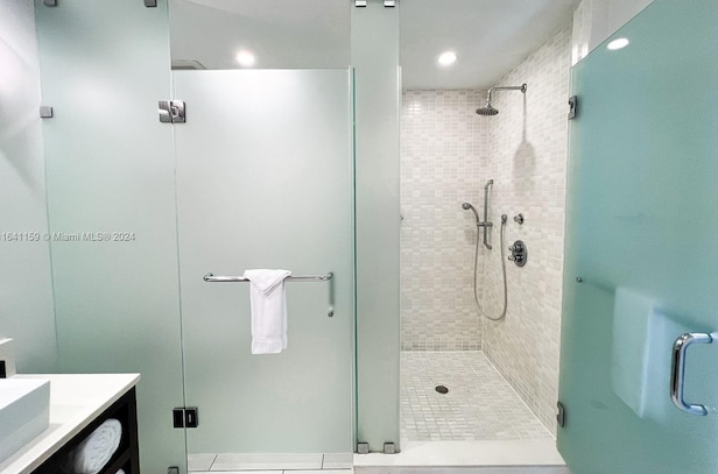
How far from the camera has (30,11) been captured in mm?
1574

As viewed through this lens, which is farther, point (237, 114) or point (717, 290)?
point (237, 114)

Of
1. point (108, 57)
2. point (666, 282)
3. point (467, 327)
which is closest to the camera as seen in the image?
point (666, 282)

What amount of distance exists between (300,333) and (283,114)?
1146 millimetres

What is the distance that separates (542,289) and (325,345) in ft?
4.41

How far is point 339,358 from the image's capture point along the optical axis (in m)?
1.78

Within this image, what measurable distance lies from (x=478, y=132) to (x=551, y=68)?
3.05 feet

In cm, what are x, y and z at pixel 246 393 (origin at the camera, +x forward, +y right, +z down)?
(180, -61, 85)

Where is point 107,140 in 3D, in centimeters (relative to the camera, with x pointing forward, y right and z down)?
(166, -126, -48)

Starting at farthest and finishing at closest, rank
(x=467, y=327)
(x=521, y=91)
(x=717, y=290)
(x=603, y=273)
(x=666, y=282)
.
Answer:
(x=467, y=327) → (x=521, y=91) → (x=603, y=273) → (x=666, y=282) → (x=717, y=290)

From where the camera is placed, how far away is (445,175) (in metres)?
2.85

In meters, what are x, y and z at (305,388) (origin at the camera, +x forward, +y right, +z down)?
(1.79, -0.29, 0.83)

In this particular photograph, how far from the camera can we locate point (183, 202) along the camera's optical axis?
5.57ft

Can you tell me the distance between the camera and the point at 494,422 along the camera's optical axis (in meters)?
2.00

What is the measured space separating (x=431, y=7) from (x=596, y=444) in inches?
84.2

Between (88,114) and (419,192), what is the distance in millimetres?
2241

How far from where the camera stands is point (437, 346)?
299cm

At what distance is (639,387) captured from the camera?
118 cm

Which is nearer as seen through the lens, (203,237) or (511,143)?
(203,237)

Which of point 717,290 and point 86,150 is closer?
point 717,290

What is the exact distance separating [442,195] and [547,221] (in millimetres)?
1032

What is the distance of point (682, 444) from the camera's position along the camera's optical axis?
1.00 m

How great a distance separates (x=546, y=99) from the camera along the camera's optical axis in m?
1.98
